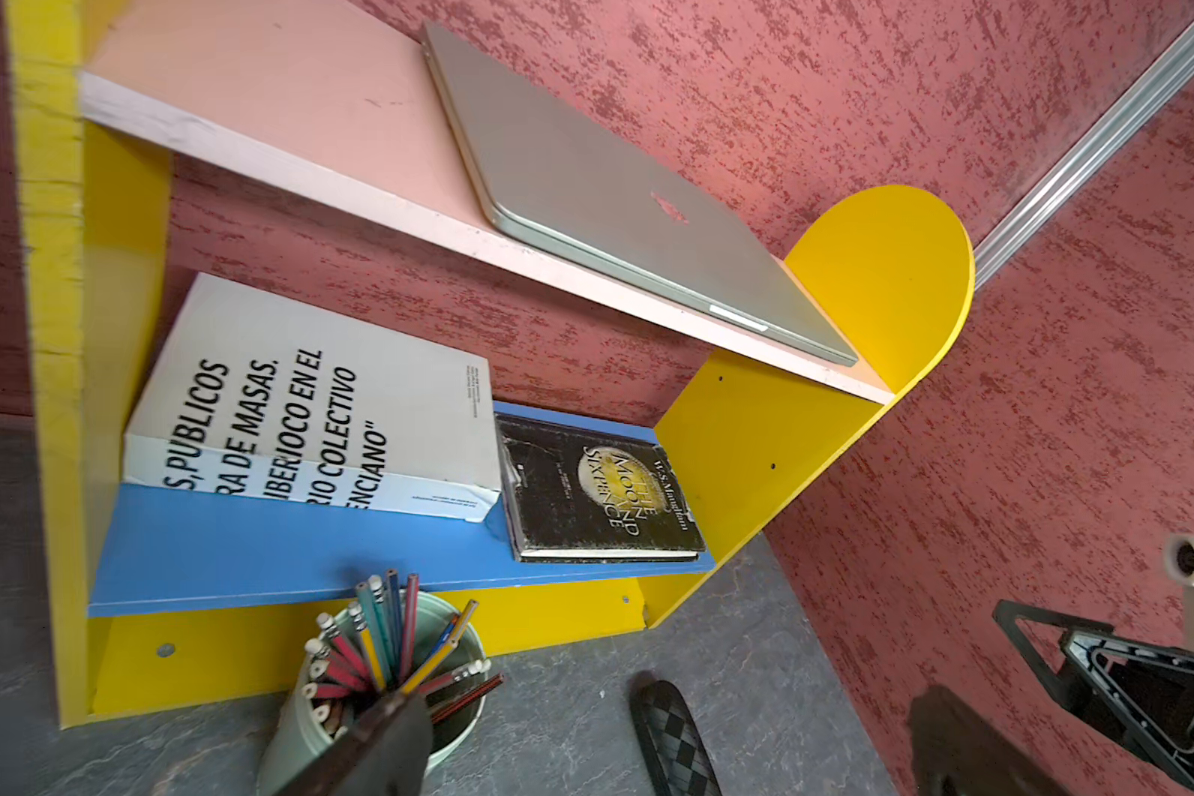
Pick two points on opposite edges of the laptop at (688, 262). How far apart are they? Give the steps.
Real size ~ 30.0 cm
Opposite edges: (446, 112), (851, 364)
Apparent size = sqrt((851 - 446)**2 + (364 - 112)**2) = 477 px
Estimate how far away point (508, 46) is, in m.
0.38
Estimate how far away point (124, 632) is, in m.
0.36
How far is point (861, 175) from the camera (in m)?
0.59
